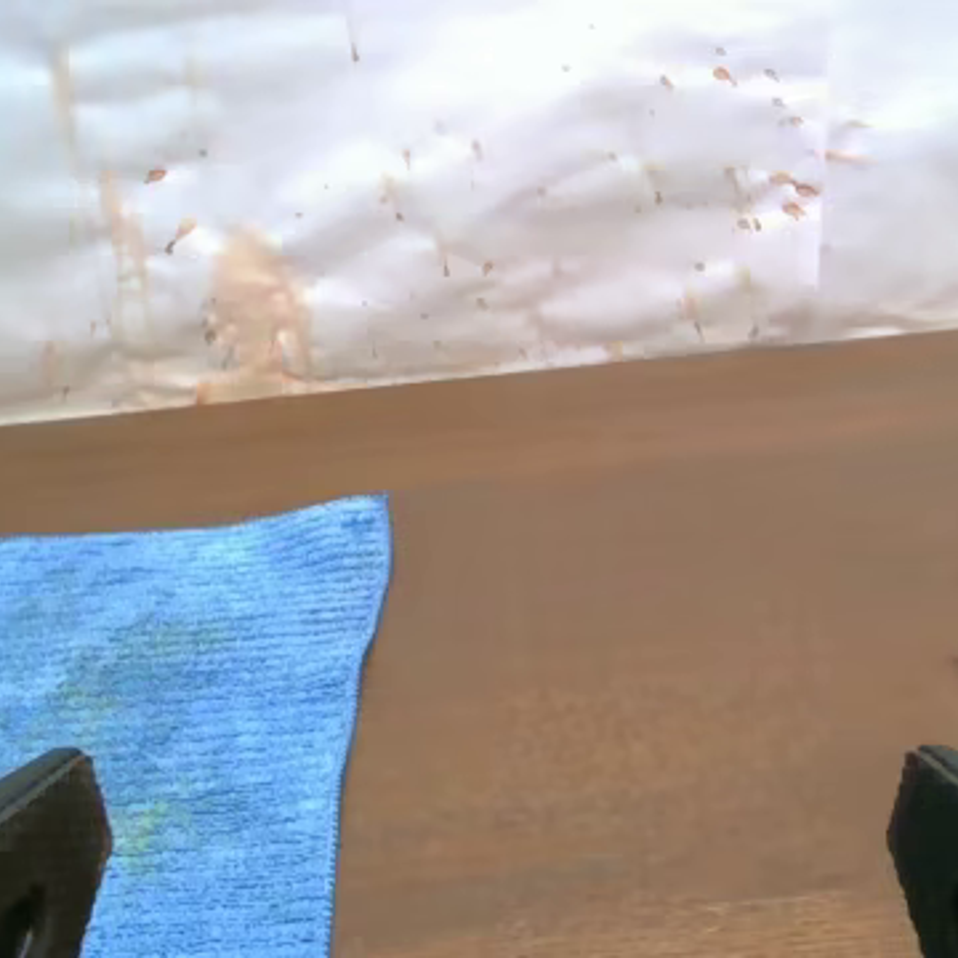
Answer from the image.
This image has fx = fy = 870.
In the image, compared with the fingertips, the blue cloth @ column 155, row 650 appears higher.
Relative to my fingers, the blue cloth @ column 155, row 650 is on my left.
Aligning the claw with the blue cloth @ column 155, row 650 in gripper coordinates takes 15.6 cm to the left and 16.1 cm down.
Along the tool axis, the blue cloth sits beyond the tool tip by 22.5 cm.
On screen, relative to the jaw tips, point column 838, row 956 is lower.
